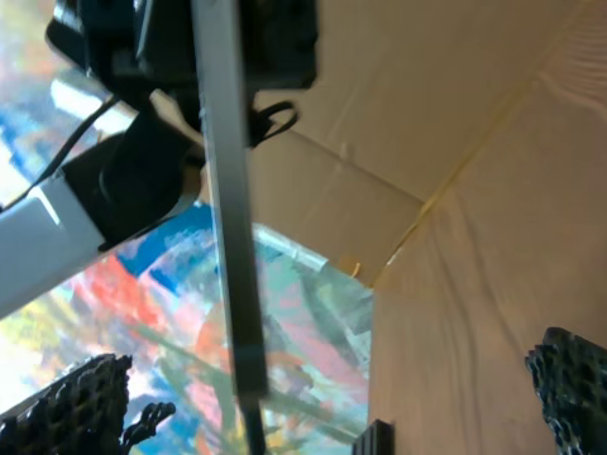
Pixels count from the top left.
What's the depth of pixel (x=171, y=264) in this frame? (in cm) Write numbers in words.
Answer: ninety-two centimetres
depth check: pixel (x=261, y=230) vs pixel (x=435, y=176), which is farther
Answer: pixel (x=261, y=230)
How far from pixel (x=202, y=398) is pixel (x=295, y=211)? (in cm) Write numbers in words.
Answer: sixty-four centimetres
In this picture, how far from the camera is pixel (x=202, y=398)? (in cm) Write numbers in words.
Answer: one hundred eleven centimetres
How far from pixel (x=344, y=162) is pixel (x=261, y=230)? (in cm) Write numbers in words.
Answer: twenty-two centimetres
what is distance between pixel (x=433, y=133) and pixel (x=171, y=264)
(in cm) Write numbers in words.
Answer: sixty-one centimetres
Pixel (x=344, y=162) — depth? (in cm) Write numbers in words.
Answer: seventy-one centimetres
